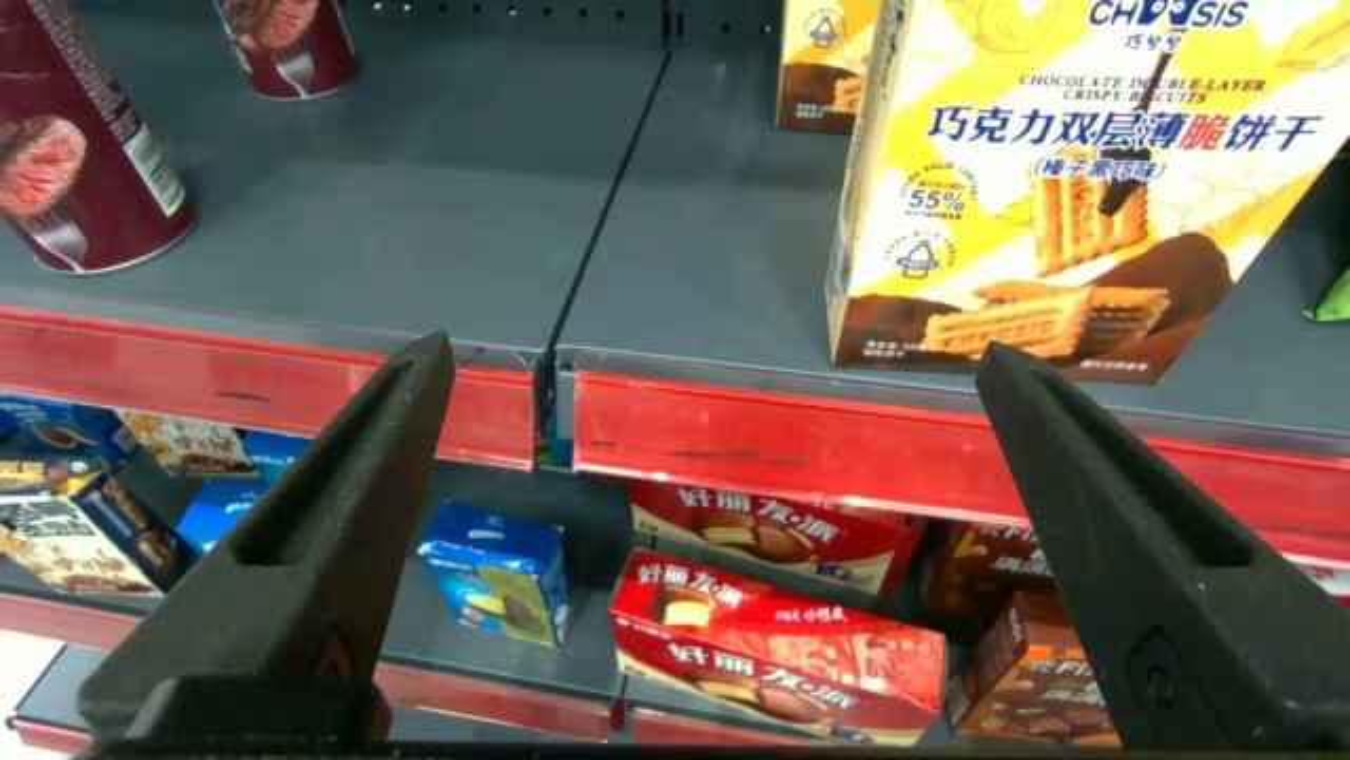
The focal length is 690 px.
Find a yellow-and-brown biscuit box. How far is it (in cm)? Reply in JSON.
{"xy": [1100, 138], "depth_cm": 18.5}
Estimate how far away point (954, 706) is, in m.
0.557
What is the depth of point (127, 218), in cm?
29.1
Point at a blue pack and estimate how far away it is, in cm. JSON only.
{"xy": [226, 497], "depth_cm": 55.4}
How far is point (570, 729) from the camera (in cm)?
60.2
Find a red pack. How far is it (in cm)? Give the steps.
Location: (827, 668)
Edge pixels: (613, 608), (941, 702)
Span in the image = √((941 - 613)² + (702 - 608)²) = 341 px
Actual span ≈ 24.2 cm
Distance = focal length · actual span / span in the image = 690 · 24.2 / 341 = 49.0 cm
